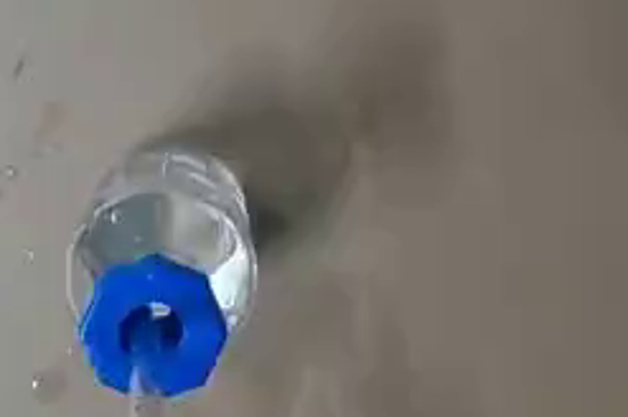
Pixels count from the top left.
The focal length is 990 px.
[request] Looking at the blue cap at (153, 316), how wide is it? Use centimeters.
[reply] 3.3 cm
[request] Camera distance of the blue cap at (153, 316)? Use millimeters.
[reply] 243 mm
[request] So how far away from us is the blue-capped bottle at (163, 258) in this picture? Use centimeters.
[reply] 24.4 cm
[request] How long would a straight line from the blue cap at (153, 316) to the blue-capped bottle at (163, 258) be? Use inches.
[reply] 0.6 in
